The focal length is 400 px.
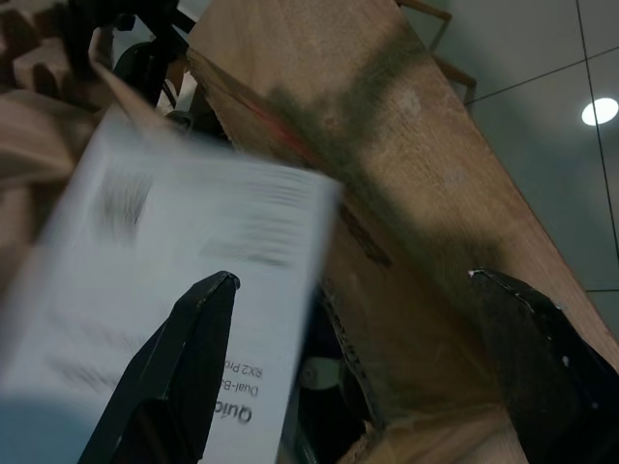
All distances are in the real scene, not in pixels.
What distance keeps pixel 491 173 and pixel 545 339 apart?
0.249 meters

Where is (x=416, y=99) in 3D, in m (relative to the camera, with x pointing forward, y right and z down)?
(0.365, 0.095, -0.121)

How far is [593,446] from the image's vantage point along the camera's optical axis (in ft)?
0.220

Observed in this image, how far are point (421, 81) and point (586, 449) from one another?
1.150 feet

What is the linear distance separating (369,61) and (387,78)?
38 millimetres

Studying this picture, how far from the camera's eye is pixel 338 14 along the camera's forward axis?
473 mm

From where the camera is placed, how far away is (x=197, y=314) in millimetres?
82

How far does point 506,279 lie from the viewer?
0.097m

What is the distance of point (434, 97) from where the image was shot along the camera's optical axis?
35.2cm

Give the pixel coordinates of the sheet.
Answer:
(164, 250)

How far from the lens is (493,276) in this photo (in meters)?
0.100

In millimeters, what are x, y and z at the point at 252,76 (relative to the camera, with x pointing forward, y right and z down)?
(558, -85, -217)

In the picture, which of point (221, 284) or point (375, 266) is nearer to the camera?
point (221, 284)

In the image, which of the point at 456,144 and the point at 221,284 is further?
the point at 456,144

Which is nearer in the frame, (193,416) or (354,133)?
(193,416)

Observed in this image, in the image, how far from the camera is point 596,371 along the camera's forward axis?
0.069 metres

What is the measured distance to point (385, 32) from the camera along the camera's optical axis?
41.4 centimetres
